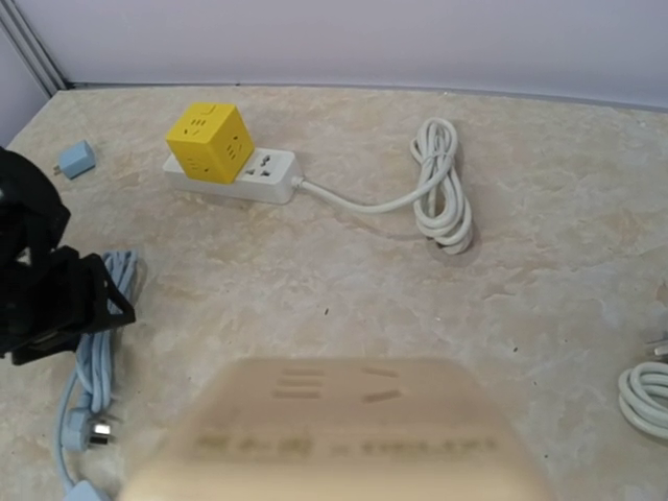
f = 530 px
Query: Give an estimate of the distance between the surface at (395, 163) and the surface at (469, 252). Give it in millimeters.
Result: 140 mm.
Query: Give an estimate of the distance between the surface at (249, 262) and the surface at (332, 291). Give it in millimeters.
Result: 94 mm.
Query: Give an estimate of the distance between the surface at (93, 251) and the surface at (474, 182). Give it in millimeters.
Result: 422 mm.
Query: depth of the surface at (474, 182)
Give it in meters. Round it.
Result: 0.51 m.
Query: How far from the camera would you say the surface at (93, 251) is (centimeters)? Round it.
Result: 58 cm.
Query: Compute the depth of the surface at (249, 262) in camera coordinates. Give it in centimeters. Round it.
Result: 51 cm.
